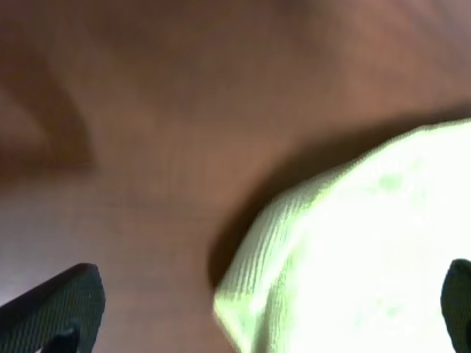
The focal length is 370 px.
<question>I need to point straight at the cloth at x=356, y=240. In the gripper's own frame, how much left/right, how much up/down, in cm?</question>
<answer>right: 5.0 and down: 6.3</answer>
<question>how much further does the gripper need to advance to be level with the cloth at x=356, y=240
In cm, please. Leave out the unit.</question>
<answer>9.0</answer>
